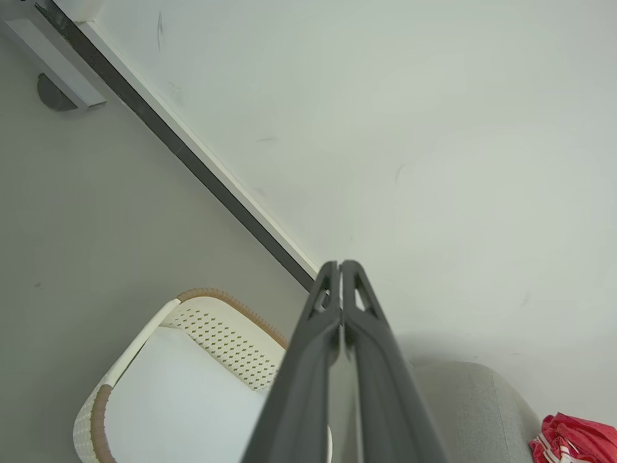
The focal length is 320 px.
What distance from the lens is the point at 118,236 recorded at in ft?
1.781

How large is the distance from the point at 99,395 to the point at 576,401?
1.123 m

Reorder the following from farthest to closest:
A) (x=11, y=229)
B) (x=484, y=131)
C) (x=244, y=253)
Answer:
(x=244, y=253)
(x=484, y=131)
(x=11, y=229)

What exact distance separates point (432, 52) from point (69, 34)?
68.2 centimetres

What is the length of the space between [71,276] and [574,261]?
0.902 m

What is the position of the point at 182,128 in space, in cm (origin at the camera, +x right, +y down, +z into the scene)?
(-26.0, -21.4, 68.2)

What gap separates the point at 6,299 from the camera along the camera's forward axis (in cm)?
39.8

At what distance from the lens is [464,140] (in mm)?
548

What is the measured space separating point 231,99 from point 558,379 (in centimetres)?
106.6

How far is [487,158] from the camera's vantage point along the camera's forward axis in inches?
21.70

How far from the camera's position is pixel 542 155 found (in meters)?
0.522

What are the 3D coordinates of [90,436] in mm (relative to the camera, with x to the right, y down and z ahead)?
(-193, 182, 274)

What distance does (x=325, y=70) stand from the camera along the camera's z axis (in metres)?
0.556

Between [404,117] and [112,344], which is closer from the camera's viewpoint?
[112,344]

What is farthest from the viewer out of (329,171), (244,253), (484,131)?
(244,253)

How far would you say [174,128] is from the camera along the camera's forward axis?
2.237 feet

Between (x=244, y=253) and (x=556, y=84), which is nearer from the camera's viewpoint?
(x=556, y=84)

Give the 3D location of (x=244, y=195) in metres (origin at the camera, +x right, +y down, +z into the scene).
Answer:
(-0.143, -0.082, 0.727)

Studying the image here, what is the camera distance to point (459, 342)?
79.5 cm

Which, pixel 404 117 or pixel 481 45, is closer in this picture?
pixel 481 45

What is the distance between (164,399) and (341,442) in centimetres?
44.8

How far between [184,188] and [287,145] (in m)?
0.243

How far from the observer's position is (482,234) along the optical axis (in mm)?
625
